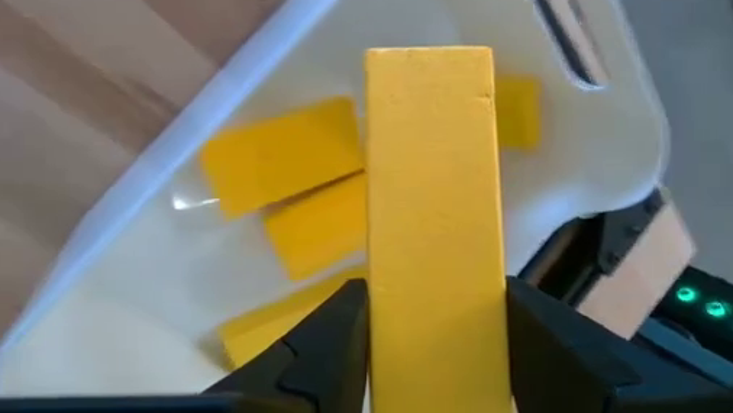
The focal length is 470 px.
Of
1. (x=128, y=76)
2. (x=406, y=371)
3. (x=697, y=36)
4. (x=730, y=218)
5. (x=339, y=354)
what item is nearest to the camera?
(x=339, y=354)

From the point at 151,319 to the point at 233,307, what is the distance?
34 mm

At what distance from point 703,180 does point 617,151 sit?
213.9cm

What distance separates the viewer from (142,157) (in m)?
0.179

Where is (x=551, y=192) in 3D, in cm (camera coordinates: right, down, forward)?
(8.4, -0.7, 20.9)

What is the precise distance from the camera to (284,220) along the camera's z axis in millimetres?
196

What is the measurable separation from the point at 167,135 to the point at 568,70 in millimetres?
156

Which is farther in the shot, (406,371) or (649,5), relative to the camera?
(649,5)

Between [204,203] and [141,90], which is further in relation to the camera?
[204,203]

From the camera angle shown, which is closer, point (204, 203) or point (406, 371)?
point (406, 371)

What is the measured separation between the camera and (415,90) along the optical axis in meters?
0.099

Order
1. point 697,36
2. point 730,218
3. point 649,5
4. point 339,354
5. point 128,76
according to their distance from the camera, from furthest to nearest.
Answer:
point 730,218 > point 697,36 > point 649,5 > point 128,76 > point 339,354

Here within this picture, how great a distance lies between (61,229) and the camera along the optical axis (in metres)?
0.175

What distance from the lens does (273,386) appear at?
61 millimetres

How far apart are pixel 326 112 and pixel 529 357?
0.433 feet

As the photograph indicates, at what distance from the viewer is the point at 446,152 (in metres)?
0.097

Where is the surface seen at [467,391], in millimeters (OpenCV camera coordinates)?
(20, 37, 91)

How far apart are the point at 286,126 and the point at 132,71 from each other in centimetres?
5.6

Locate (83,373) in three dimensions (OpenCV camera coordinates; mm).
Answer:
(-116, 68, 195)

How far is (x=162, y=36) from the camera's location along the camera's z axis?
0.170 meters

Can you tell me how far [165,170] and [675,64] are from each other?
1876mm

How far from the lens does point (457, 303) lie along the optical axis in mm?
93

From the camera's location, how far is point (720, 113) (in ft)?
5.885
